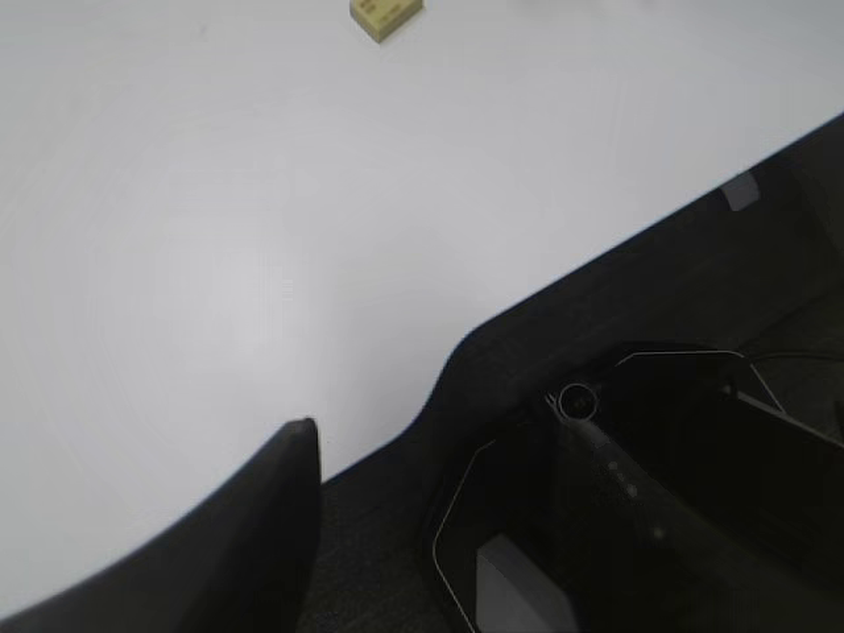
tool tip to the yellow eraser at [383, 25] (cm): 25.8
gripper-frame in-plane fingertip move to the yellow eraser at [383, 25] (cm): 2.3 to the left, then 8.0 up
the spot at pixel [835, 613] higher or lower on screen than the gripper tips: lower
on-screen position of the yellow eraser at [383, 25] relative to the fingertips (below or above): above
